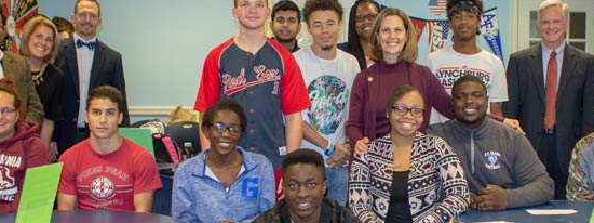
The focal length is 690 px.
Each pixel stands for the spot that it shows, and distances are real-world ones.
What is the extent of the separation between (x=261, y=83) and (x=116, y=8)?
4812mm

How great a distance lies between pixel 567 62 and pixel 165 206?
7.80ft

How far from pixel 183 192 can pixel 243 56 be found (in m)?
0.75

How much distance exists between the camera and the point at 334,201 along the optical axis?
8.49 feet

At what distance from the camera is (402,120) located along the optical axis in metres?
2.92

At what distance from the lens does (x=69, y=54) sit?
191 inches

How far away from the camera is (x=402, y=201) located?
9.60ft

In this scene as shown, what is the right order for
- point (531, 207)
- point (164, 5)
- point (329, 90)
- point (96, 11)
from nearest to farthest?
point (531, 207) → point (329, 90) → point (96, 11) → point (164, 5)

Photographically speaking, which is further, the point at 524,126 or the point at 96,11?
the point at 96,11

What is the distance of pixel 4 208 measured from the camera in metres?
3.08

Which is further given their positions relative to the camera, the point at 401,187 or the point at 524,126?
the point at 524,126

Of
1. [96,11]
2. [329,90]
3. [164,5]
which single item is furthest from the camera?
[164,5]

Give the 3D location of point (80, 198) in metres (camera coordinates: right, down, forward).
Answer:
(-0.94, 0.38, 3.10)

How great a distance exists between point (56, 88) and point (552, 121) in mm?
2951

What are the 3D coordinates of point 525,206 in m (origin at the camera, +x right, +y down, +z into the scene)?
(0.97, 0.40, 2.83)

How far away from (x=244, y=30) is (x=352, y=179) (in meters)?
0.90

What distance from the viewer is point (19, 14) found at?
684 cm

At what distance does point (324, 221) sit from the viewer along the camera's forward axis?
2.54m

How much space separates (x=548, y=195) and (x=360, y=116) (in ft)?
3.26

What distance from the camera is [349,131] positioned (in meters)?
3.41

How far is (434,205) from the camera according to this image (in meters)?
2.90

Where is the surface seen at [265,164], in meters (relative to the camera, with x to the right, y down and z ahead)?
(-0.14, 0.23, 2.98)

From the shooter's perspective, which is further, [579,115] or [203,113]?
[579,115]
